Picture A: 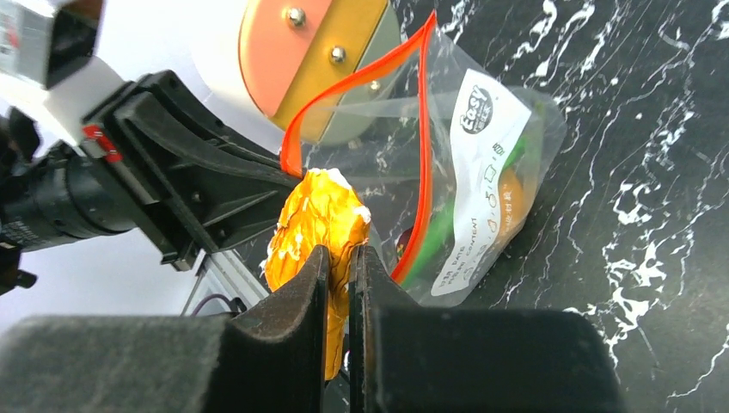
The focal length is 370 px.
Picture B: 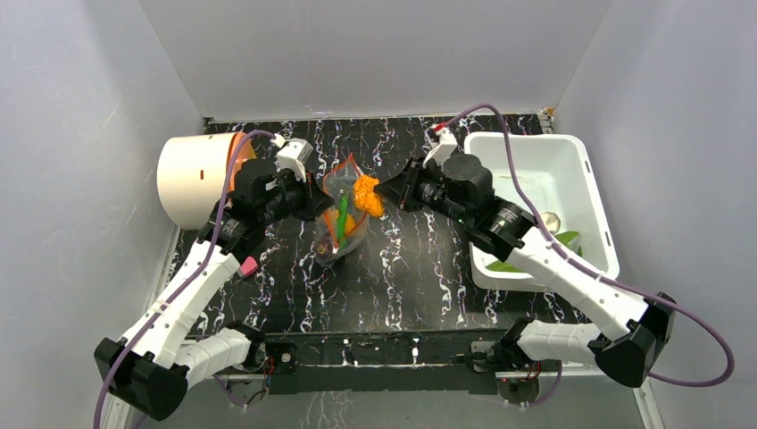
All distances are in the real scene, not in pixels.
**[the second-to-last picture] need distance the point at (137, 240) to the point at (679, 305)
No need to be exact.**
76 cm or so.

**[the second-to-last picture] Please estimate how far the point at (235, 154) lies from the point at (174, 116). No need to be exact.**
~4 cm

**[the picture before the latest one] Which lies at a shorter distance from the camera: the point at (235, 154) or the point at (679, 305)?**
The point at (235, 154) is the nearer one.

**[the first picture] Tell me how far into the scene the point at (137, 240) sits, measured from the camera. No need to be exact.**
It's roughly 66 cm from the lens.

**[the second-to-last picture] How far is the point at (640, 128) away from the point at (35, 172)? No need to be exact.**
Roughly 48 cm in a straight line.

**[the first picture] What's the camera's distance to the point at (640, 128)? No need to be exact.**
About 36 cm.

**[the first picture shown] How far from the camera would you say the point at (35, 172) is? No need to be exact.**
Around 21 cm.

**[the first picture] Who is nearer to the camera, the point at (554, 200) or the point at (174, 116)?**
The point at (174, 116) is closer to the camera.

